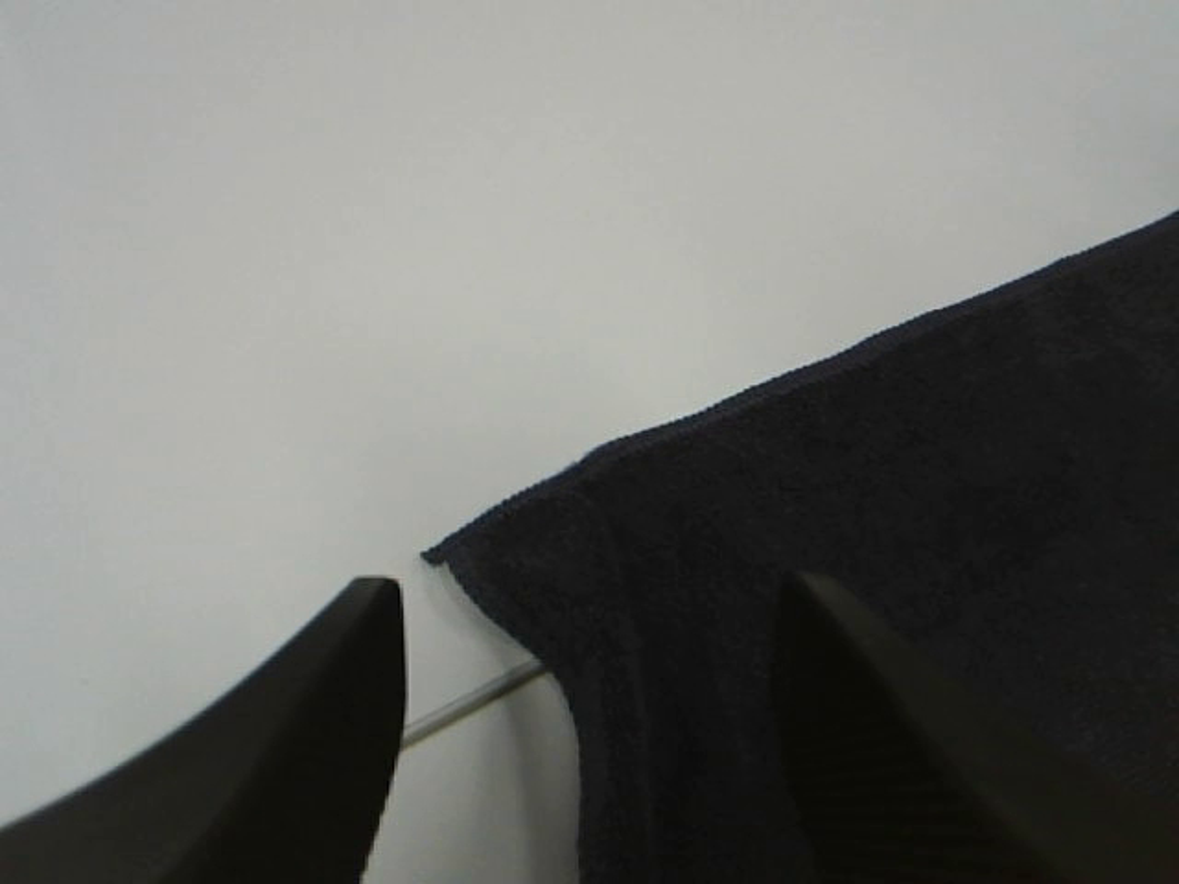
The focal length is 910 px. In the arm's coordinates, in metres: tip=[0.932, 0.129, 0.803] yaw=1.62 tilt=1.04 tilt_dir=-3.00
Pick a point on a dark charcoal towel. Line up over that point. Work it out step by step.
Dark charcoal towel: pixel (971, 468)
Where the gripper would land: (632, 790)
Offset right in the picture ~ 0.082 m
Offset up in the picture ~ 0.070 m
Picture right, in the arm's axes = (cos(yaw), sin(yaw)) = (cos(1.62), sin(1.62)) = (-0.049, 0.999)
Picture up, in the arm's axes = (-sin(yaw), cos(yaw)) = (-0.999, -0.049)
Move = offset right * picture right + offset up * picture up = 0.082 * (-0.049, 0.999) + 0.070 * (-0.999, -0.049) = (-0.074, 0.078) m
Target = tip + move = (0.932, 0.129) + (-0.074, 0.078) = (0.858, 0.207) m
Length of the move = sqrt((-0.074)**2 + 0.078**2) = 0.108 m
Lined up to begin with (within 0.02 m)? 0.108 >= 0.02, so no
